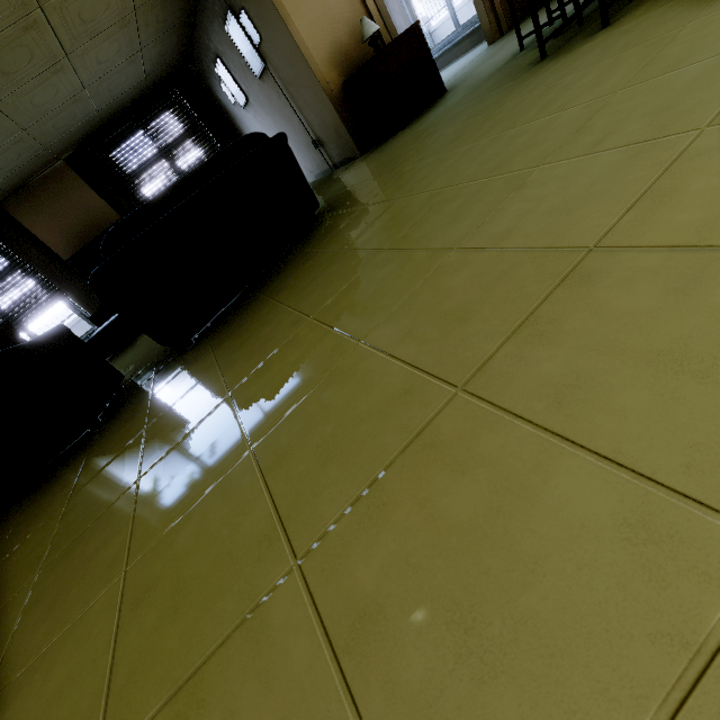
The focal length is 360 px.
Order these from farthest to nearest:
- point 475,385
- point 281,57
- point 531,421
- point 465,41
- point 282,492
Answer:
point 465,41 → point 281,57 → point 282,492 → point 475,385 → point 531,421

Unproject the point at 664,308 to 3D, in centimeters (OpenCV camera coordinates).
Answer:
(56, -9, 66)

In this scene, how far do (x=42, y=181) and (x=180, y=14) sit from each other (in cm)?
380

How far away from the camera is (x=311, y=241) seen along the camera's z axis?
2918mm

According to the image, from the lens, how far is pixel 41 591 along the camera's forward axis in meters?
1.31

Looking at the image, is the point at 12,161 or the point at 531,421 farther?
the point at 12,161

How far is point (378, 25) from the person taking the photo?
4617 millimetres

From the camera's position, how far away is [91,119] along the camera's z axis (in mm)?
6055

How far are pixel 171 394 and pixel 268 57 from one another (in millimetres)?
5191

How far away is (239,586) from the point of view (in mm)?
777

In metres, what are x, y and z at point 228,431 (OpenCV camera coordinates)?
(-0.49, 0.27, 1.34)

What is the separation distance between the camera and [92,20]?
159 inches

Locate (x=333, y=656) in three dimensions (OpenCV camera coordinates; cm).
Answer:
(-4, 46, 56)

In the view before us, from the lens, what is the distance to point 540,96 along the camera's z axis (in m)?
2.06

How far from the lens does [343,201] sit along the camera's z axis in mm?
3322

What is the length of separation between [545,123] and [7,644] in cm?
293

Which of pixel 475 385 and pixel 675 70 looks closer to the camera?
pixel 475 385

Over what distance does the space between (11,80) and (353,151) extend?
3900 millimetres

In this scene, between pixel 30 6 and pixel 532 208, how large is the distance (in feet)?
16.4

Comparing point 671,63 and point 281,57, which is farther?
point 281,57

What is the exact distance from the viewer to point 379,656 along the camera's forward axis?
0.53 m

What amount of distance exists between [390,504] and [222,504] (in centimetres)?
58

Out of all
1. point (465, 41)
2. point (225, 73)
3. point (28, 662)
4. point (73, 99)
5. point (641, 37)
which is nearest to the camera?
point (28, 662)
